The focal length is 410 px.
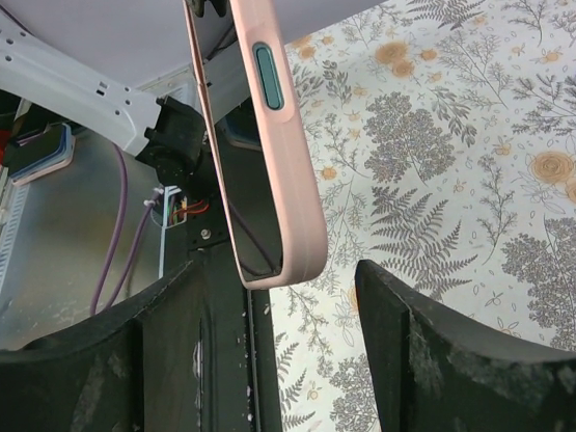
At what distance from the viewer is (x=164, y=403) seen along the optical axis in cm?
10.2

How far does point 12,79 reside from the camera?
1.323 ft

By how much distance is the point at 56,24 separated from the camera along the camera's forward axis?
0.687 m

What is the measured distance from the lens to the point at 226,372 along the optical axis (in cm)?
46.0

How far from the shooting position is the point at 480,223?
0.432 metres

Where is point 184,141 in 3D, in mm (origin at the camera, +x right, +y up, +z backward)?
(-126, 90, -491)

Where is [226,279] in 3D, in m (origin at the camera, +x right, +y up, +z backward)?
(-0.078, -0.081, -0.518)

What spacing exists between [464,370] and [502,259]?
0.396 metres

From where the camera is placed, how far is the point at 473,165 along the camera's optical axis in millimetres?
465

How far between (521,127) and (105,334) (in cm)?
50.5

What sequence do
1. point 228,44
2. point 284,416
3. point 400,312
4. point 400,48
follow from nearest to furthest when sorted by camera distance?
point 400,312 → point 228,44 → point 284,416 → point 400,48

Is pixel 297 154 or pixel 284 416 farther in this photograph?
pixel 284 416

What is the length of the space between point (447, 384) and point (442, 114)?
501mm

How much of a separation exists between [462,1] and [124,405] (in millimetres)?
681

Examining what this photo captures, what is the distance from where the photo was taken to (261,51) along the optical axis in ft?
0.339

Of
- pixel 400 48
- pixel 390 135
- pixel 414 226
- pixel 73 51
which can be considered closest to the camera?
pixel 414 226

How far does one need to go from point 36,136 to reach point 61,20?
250 mm

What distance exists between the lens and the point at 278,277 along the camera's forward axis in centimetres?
10.8

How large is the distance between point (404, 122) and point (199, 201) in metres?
0.301

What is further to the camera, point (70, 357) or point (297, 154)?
point (297, 154)

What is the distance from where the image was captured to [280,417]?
0.417 meters

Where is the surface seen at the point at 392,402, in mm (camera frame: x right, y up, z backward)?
(26, -46, -100)

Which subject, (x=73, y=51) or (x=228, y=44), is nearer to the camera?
(x=228, y=44)
